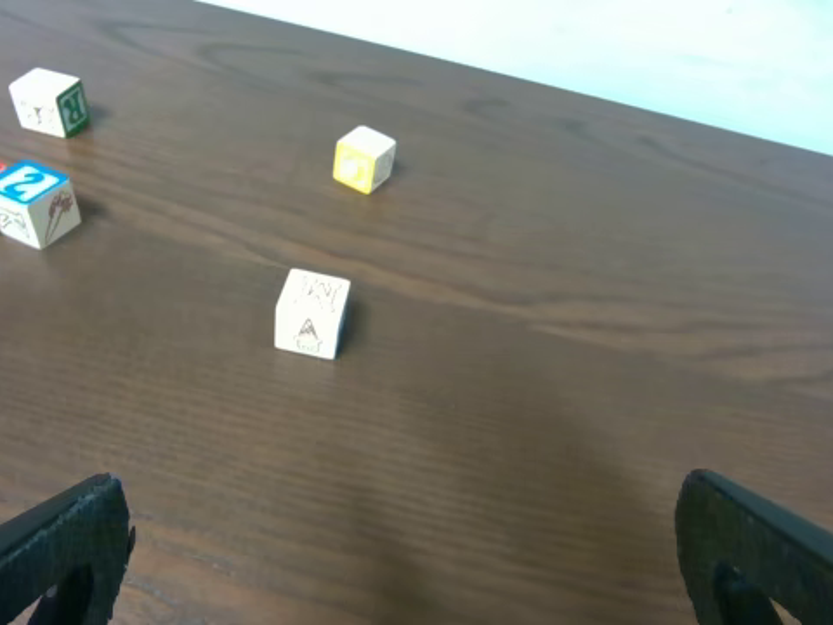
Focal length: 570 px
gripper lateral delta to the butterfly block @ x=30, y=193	0.187 metres left.
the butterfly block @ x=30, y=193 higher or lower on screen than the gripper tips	Higher.
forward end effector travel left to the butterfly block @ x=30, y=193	0.211 metres.
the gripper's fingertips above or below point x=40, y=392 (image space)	Below.
